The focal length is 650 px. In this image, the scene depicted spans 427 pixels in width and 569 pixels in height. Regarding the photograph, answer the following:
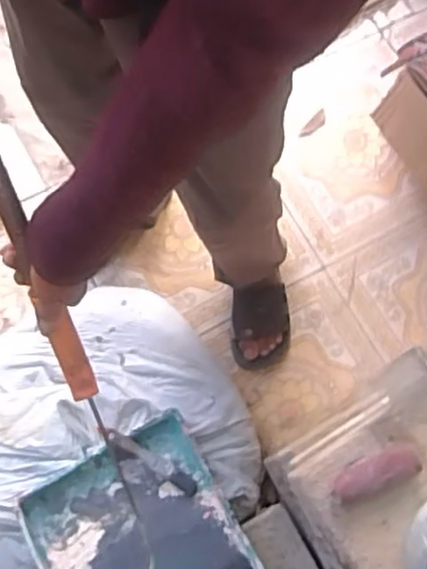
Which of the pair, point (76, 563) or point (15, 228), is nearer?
point (15, 228)

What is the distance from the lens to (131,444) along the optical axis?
1.06 meters

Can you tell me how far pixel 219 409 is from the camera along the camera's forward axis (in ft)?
3.64

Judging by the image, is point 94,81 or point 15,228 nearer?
point 15,228

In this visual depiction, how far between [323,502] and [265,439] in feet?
1.34

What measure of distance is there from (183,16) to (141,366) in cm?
81.8

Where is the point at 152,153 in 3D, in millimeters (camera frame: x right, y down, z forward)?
(-40, -86, 419)

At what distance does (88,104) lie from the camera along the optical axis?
2.732 ft

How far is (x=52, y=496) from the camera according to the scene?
102.9 centimetres

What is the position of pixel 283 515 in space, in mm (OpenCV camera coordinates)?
(112, 367, 1083)

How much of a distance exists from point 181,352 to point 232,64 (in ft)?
2.73

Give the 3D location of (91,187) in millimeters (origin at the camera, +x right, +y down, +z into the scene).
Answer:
(-92, -75, 489)

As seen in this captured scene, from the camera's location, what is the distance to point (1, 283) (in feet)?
4.15

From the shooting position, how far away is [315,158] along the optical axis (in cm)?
133.3

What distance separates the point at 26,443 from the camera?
1.06 meters

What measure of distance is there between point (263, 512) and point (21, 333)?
50.5 cm

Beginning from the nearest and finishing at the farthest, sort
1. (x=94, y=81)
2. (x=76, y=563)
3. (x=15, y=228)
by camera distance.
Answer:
(x=15, y=228)
(x=94, y=81)
(x=76, y=563)

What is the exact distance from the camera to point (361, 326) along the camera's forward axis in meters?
1.26

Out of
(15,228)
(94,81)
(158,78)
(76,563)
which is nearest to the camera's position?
(158,78)

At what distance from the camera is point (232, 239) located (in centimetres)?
85.6

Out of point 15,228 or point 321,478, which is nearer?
point 15,228

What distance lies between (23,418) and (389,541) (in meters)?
0.60

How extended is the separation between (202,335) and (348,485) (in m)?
0.53
